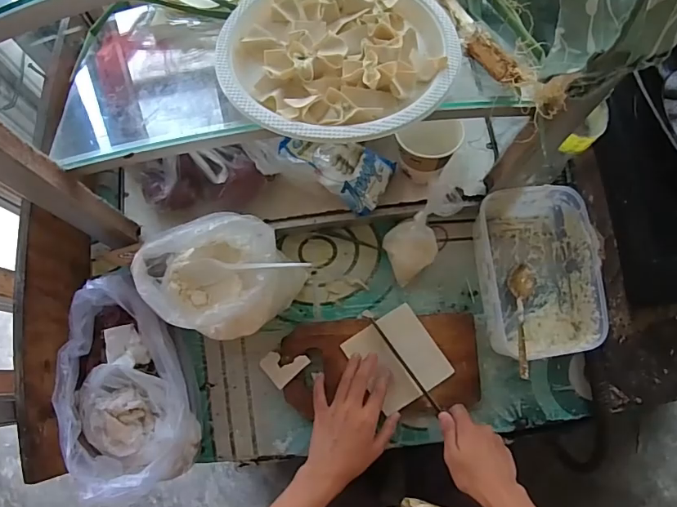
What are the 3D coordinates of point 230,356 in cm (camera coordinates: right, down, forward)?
(-13.1, 12.2, 58.8)

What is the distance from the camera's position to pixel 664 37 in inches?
7.26

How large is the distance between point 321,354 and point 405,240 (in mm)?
168

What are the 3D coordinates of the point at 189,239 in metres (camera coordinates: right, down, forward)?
(-0.141, -0.015, 0.463)

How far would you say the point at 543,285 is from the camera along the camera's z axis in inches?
24.29

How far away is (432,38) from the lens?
0.426 metres

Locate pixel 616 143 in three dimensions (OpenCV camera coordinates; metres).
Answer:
(0.375, -0.159, 0.603)

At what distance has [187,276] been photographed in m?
0.504

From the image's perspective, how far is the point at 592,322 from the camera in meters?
0.549

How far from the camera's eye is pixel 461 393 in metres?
0.562

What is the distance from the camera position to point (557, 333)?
594 millimetres

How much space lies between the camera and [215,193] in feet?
1.855

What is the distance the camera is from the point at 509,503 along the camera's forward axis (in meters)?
0.425
